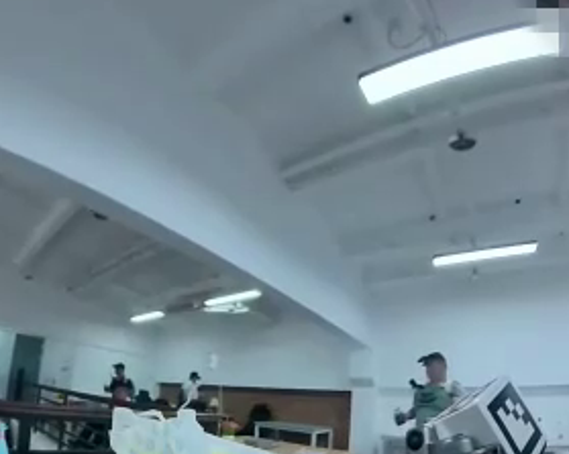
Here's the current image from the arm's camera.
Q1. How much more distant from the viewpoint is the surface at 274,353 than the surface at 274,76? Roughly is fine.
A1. 3.0 metres more distance.

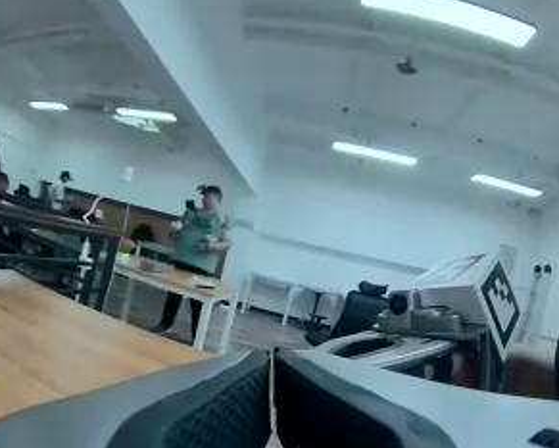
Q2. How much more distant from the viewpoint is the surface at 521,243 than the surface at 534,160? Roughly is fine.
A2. 0.9 metres more distance.

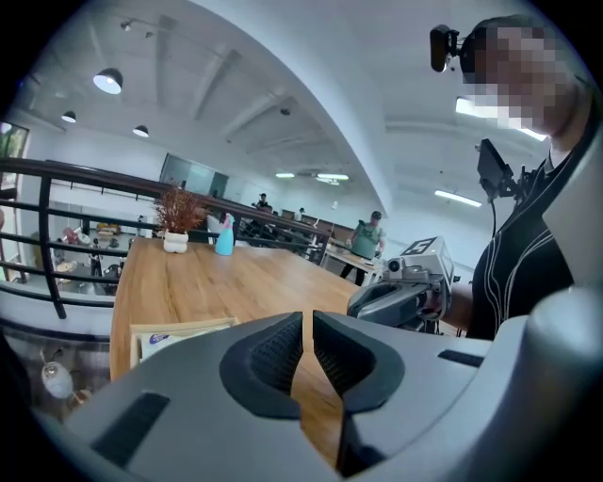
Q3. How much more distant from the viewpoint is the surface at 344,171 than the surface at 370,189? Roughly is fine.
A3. 2.1 metres more distance.

